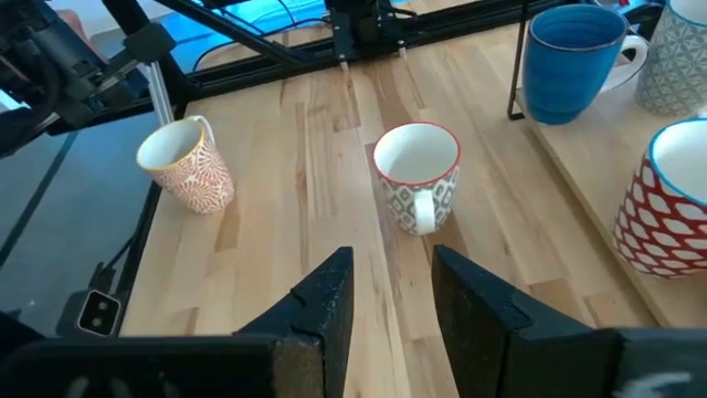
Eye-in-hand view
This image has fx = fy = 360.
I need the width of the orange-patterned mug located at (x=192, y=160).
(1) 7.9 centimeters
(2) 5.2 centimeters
1
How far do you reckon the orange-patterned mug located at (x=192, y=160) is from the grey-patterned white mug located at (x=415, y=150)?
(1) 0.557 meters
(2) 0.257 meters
2
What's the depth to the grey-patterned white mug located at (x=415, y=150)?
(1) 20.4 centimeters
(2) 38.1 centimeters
2
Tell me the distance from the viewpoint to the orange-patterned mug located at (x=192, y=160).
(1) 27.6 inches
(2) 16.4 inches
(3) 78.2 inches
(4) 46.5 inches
2
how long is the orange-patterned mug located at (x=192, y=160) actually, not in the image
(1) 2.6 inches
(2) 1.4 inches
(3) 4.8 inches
3
